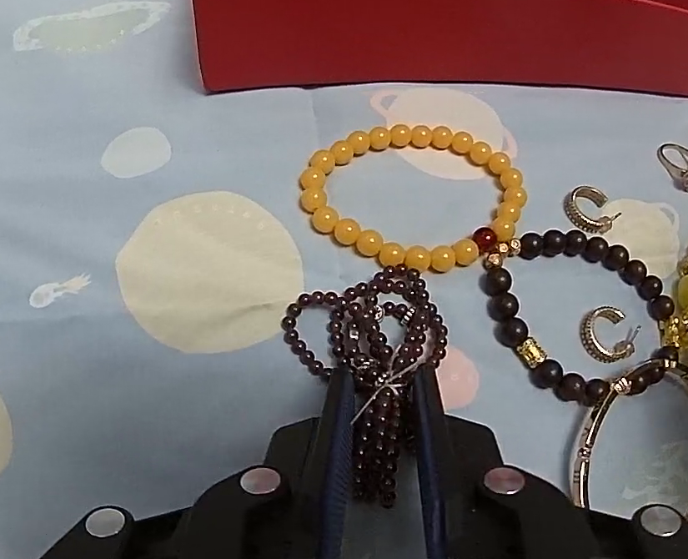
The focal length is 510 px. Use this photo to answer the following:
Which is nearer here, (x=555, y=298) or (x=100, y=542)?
(x=100, y=542)

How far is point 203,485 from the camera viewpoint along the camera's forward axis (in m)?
0.12

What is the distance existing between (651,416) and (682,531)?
0.09m

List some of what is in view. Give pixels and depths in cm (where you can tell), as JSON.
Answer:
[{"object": "yellow bead bracelet", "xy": [414, 196]}, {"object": "light blue patterned cloth", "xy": [5, 207], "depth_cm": 14.4}, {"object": "thin bangle", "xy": [646, 433]}, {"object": "red box", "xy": [464, 33], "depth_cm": 15.9}, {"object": "ring", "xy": [682, 167]}, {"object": "purple bead strand", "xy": [371, 334]}]

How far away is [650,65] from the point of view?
0.18m

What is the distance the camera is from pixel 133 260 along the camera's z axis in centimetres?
14.1

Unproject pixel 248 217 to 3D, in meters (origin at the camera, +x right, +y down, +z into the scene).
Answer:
(-0.029, -0.018, 0.151)

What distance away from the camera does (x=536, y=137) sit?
175mm

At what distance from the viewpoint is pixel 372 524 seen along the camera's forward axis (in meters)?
0.12

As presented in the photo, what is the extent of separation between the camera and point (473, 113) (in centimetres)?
17.5

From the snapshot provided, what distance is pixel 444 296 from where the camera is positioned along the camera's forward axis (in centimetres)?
14.5

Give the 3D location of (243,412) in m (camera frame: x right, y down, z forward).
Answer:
(-0.026, 0.034, 0.126)

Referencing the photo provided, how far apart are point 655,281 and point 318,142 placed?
0.12 meters

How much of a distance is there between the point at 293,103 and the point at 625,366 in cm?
14.1

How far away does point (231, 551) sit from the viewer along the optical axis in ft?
0.21

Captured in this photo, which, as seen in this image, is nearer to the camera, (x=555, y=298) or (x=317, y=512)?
(x=317, y=512)

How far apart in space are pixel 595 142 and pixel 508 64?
46mm
